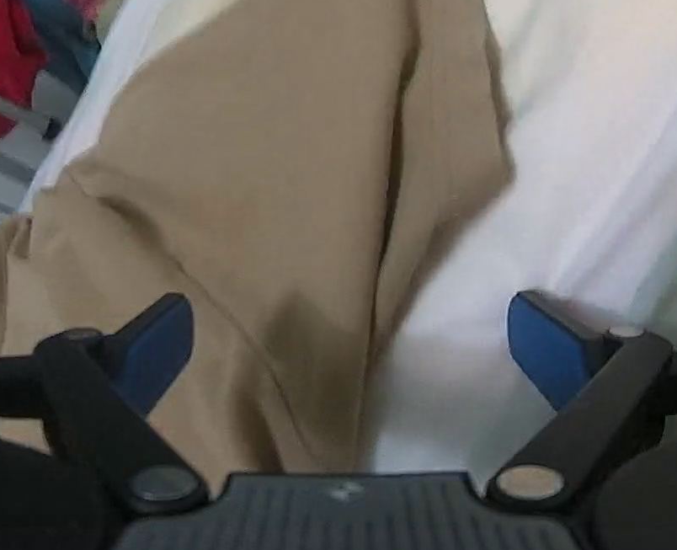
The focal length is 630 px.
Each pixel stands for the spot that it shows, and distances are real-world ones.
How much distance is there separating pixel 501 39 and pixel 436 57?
2.0 centimetres

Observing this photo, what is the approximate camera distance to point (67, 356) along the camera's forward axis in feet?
0.276

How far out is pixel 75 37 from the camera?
1189 millimetres

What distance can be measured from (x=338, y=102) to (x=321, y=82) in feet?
0.038

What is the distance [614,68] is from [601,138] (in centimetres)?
1.8

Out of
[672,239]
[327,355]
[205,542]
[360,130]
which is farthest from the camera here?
[360,130]

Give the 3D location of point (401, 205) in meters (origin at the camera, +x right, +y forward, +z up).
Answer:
(0.015, 0.151, 0.017)

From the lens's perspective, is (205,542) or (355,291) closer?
(205,542)

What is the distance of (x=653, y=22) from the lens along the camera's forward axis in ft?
0.399

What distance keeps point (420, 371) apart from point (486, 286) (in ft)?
0.084

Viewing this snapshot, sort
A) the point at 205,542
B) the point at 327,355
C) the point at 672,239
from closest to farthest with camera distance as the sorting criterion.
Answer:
1. the point at 205,542
2. the point at 672,239
3. the point at 327,355

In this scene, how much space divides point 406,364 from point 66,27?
132.0cm

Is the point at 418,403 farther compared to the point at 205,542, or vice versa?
the point at 418,403

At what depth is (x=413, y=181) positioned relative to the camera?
0.155 m

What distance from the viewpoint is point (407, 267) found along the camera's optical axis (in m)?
0.147

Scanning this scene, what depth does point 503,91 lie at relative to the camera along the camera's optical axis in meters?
0.153

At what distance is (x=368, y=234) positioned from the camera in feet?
0.471

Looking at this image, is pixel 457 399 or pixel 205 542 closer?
pixel 205 542

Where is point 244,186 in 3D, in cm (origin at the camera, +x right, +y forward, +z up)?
(-2.5, 16.4, 2.3)

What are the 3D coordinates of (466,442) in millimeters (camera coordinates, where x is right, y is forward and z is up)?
(28, 136, -38)

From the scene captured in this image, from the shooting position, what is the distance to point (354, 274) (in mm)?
141

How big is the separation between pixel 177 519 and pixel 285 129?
130mm

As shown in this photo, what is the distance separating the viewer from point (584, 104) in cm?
13.2
